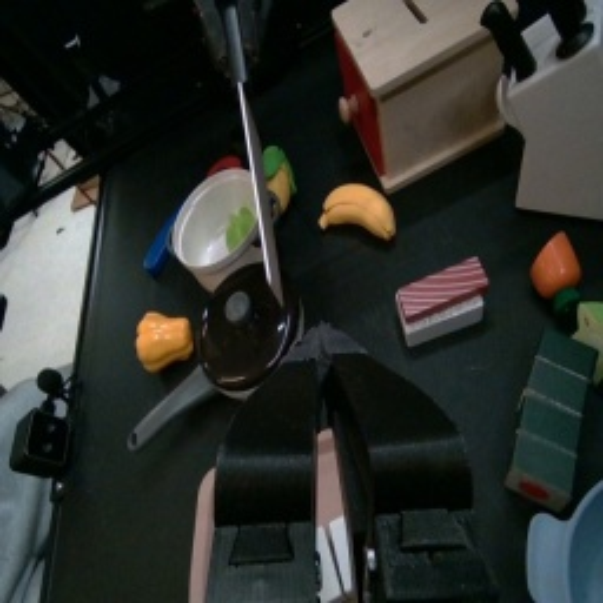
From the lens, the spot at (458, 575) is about 0.065m away.
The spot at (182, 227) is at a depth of 0.462m.
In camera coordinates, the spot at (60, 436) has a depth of 0.418m.
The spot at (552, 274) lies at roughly 0.314m from the camera.
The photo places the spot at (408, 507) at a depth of 0.071m.
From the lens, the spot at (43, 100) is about 0.797m away.
